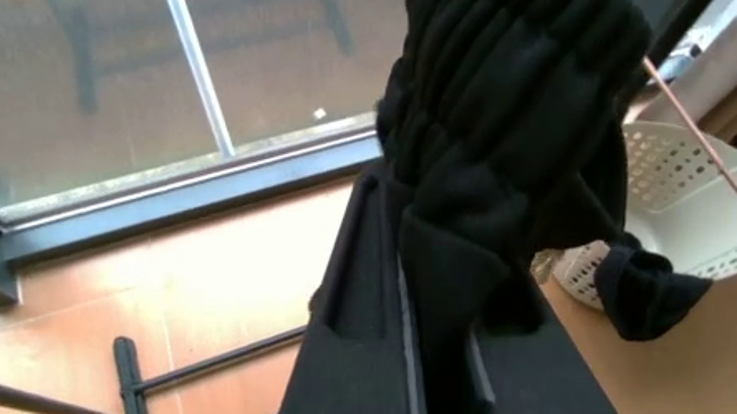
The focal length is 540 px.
How much further from the lens than pixel (22, 98) is pixel (650, 139)?
Answer:
Close to 363 mm.
How much further from the lens than pixel (259, 95) is pixel (650, 380)?
Answer:
Close to 189 mm.
Compute the depth of pixel (130, 151) in camera coordinates.
Answer:
The depth is 1123 mm.
Quick one: depth of pixel (101, 199)?
Answer:
Roughly 1213 mm from the viewpoint.
distance from camera to pixel (257, 50)?
Answer:
Roughly 1007 mm.
Not the pixel distance, the real one: how far is pixel (650, 139) from pixel (650, 380)?
Answer:
My estimate is 583 mm.
